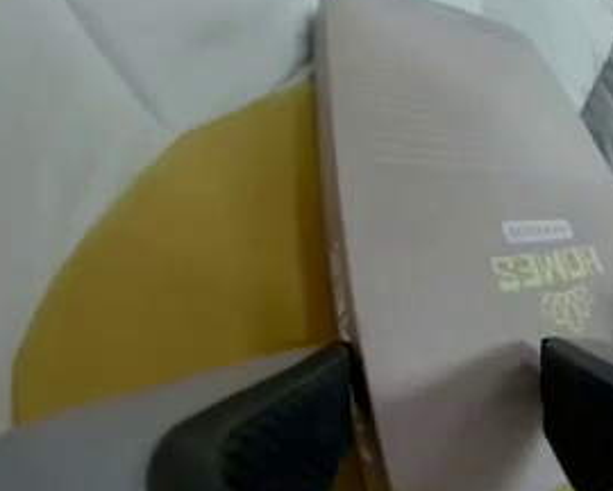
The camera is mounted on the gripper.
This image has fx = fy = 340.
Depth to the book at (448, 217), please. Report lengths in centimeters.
10.2 centimeters.

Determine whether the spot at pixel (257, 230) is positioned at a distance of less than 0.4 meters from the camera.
Yes.

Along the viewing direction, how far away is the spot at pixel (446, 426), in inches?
3.3 inches.

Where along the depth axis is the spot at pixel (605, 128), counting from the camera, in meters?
0.232 meters.

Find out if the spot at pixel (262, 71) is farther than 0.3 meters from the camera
No.

